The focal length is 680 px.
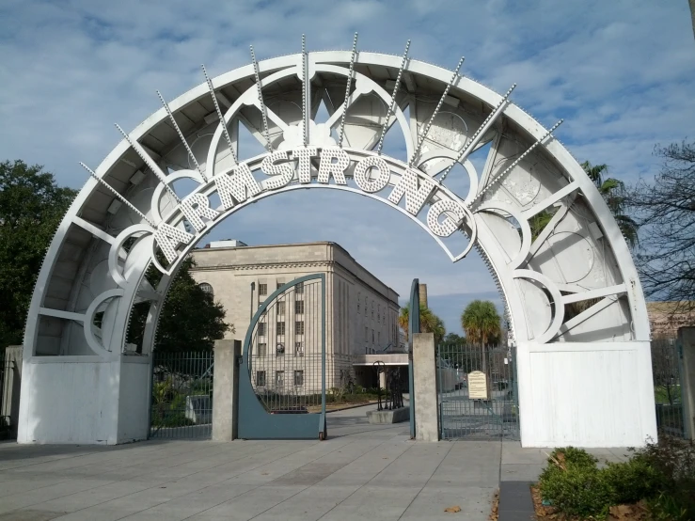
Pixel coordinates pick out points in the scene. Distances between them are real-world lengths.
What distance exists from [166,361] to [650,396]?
39.8ft

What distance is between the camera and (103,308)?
58.6ft

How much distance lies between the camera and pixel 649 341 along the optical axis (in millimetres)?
14141

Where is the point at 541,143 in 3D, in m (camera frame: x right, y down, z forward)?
(4.24, -2.56, 14.81)

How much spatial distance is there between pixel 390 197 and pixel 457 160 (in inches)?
69.8

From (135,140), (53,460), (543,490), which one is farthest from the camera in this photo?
(135,140)

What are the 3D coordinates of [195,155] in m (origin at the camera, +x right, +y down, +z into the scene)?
(-4.05, -2.79, 17.98)

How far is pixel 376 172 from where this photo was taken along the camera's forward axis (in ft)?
51.5

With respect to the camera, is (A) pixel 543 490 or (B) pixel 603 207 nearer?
(A) pixel 543 490

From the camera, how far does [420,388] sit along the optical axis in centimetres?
1577

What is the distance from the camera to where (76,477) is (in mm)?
11758

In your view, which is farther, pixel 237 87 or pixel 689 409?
pixel 237 87

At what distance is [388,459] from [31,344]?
9.60 metres

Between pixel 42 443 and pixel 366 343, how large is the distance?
1933 inches

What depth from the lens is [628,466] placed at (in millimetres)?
7953

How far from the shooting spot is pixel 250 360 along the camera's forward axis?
17.2m

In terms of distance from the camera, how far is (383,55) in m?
15.6

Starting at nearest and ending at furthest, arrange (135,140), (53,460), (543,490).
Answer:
1. (543,490)
2. (53,460)
3. (135,140)

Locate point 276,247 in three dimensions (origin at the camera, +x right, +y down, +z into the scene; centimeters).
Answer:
(-577, -104, 5538)

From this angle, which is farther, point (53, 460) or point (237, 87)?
point (237, 87)

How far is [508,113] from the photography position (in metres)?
15.0

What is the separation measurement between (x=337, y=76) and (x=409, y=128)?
2.28 m

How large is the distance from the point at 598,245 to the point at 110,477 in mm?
11254
